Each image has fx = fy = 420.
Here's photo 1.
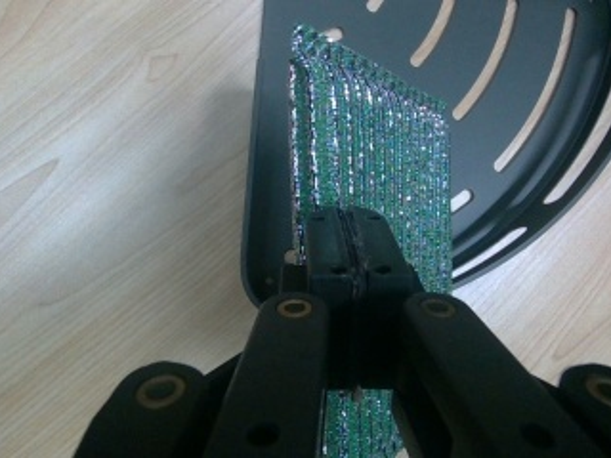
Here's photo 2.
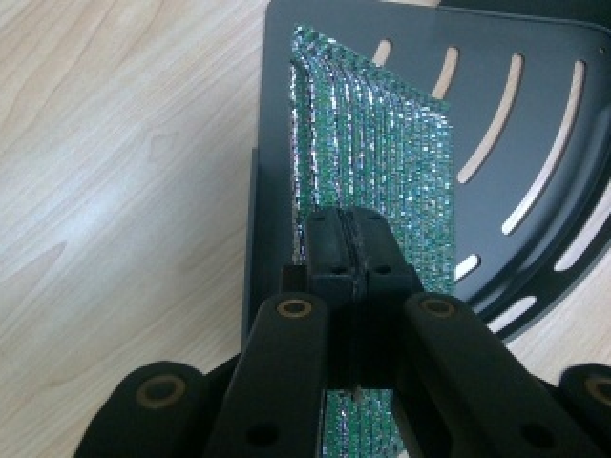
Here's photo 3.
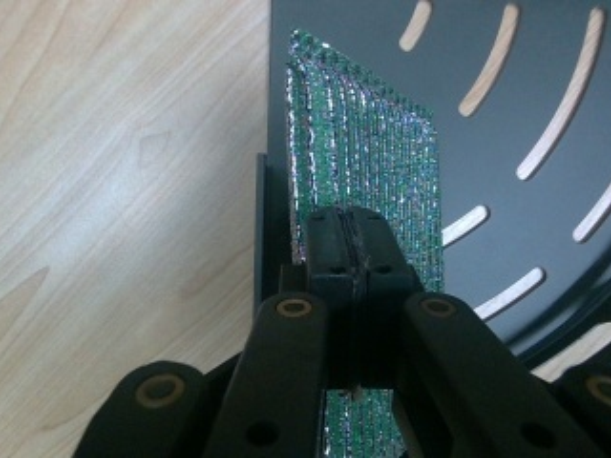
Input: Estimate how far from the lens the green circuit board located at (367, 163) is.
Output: Roughly 0.144 m from the viewpoint.
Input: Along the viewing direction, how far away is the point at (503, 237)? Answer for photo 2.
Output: Approximately 0.243 m.
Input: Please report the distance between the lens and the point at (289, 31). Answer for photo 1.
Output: The depth is 0.233 m.
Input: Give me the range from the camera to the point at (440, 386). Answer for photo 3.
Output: The camera is 0.059 m from the point at (440, 386).
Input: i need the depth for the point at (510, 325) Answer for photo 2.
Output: Looks like 0.212 m.
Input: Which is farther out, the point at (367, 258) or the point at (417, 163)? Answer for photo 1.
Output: the point at (417, 163)
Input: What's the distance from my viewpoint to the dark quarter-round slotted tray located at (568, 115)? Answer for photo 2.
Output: It's roughly 0.251 m from the lens.
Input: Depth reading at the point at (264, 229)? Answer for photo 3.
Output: Approximately 0.189 m.
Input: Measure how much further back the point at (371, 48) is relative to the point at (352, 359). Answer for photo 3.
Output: My estimate is 0.105 m.
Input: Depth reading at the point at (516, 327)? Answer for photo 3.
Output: Roughly 0.195 m from the viewpoint.
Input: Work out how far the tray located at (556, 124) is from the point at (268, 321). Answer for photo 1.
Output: I get 0.260 m.
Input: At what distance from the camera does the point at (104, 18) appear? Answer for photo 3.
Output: The point at (104, 18) sits about 0.185 m away.
